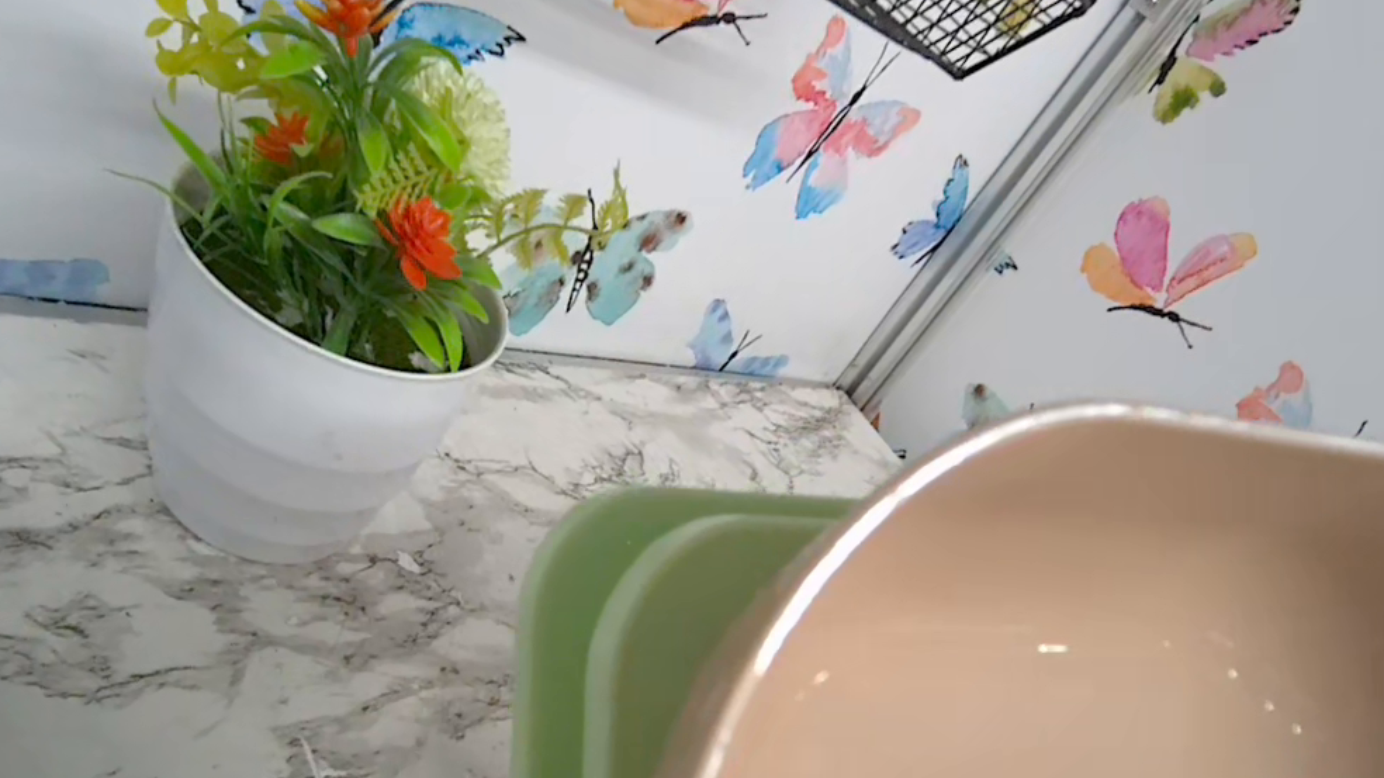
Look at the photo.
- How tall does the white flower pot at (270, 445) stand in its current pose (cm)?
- I'd say 10.8 cm.
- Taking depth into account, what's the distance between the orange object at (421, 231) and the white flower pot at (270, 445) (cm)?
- I get 8.9 cm.
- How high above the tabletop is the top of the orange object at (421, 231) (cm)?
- Its top is 16.2 cm up.
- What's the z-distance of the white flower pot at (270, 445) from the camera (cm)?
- Around 32.7 cm.
